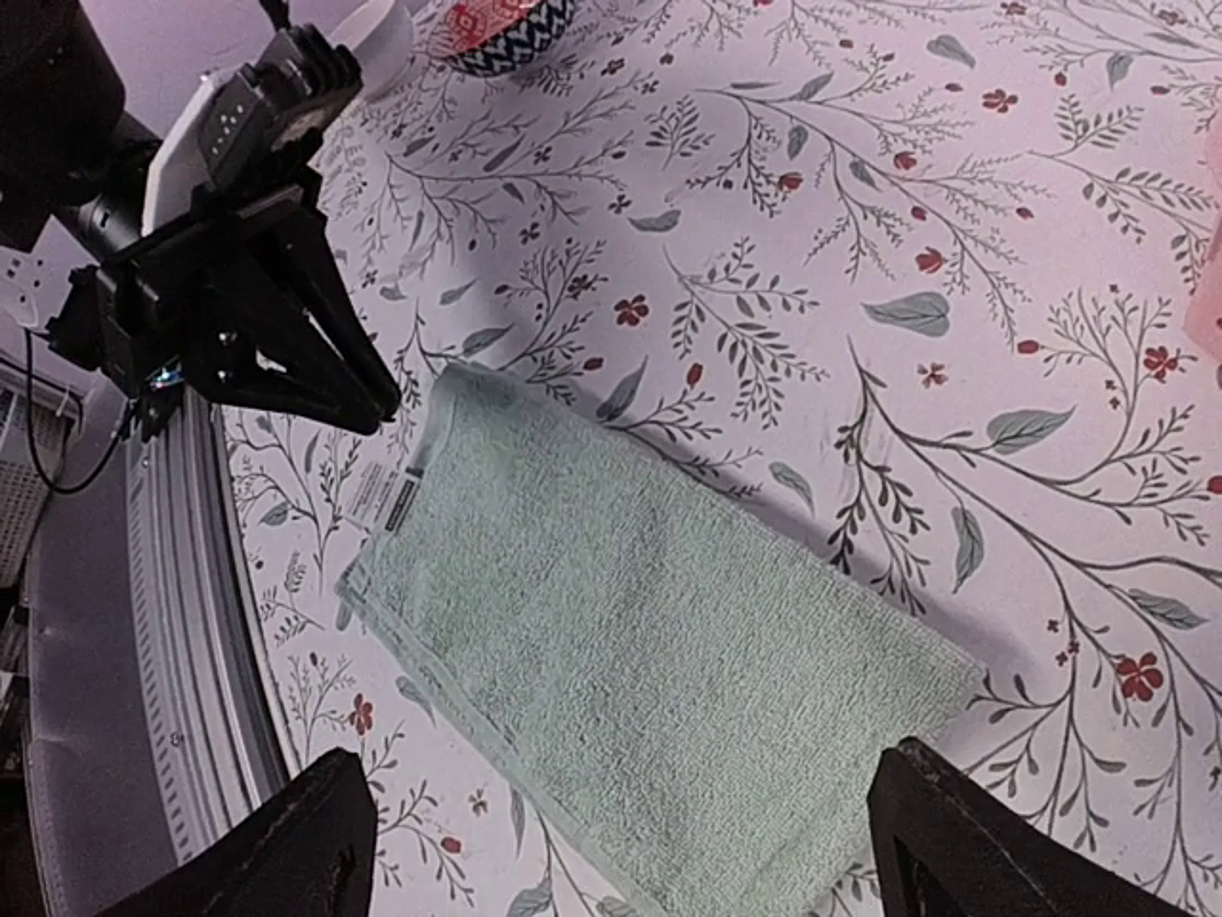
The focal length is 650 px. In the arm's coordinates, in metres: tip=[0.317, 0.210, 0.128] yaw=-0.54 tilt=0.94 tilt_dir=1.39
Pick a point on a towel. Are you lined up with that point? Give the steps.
Towel: at (694, 692)
Going straight down, the gripper lands at: (780, 749)
Offset right in the picture ~ -0.029 m
Offset up in the picture ~ 0.021 m
Picture right, in the arm's axes = (cos(yaw), sin(yaw)) = (cos(-0.54), sin(-0.54)) = (0.858, -0.514)
Picture up, in the arm's axes = (-sin(yaw), cos(yaw)) = (0.514, 0.858)
Move = offset right * picture right + offset up * picture up = -0.029 * (0.858, -0.514) + 0.021 * (0.514, 0.858) = (-0.014, 0.033) m
New position = tip + move = (0.317, 0.210) + (-0.014, 0.033) = (0.303, 0.243) m
Distance to move = sqrt((-0.014)**2 + 0.033**2) = 0.036 m
Lined up (within 0.02 m)? 0.036 >= 0.02, so no
